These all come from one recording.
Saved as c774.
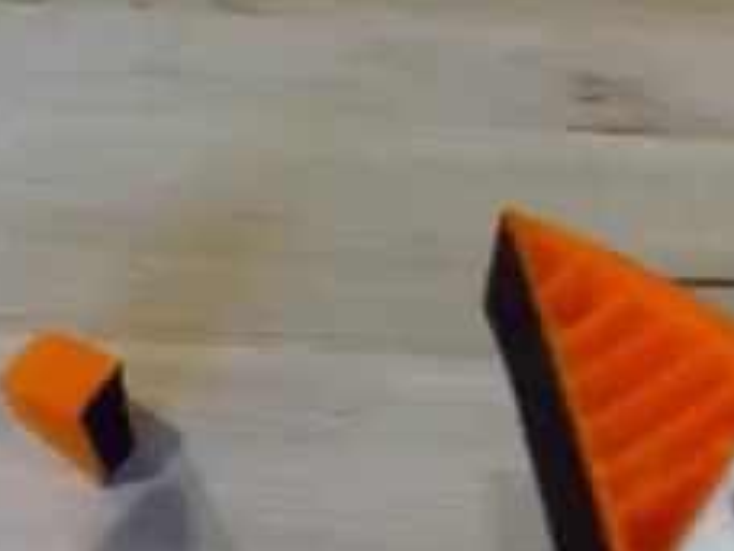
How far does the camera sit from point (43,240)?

41.4 cm

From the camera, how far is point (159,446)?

39.3 cm

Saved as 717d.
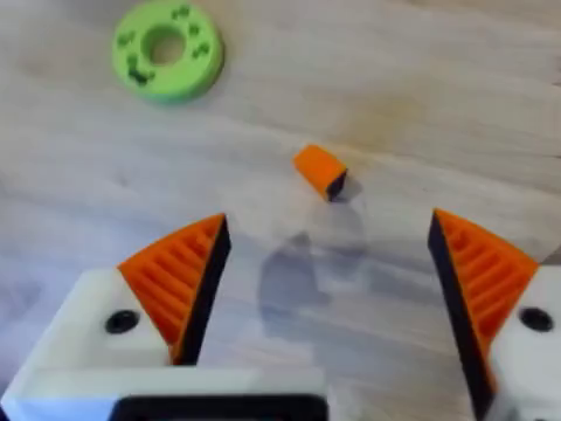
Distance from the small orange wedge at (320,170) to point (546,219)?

20.2 cm

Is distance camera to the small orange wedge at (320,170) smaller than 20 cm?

No

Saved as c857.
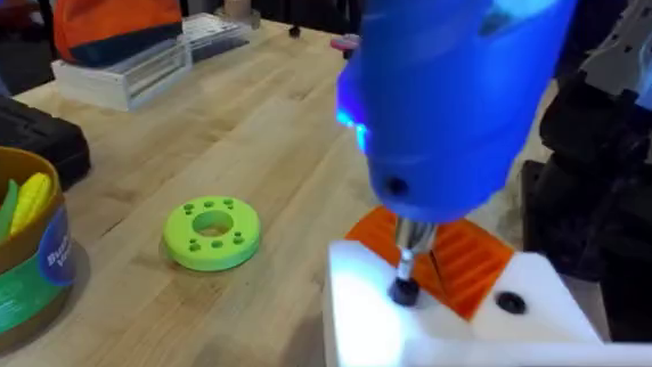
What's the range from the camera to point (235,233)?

37.9 cm

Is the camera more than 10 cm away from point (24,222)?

Yes

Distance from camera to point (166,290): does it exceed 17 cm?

Yes

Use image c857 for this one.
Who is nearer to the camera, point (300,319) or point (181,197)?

Point (300,319)

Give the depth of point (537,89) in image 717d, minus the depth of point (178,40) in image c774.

-11.1 cm

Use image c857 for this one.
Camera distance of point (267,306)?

34.1 cm

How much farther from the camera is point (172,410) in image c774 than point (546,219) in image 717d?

6.8 cm

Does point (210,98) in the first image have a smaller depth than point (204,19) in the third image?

Yes

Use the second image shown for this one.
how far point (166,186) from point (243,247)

8.3 cm

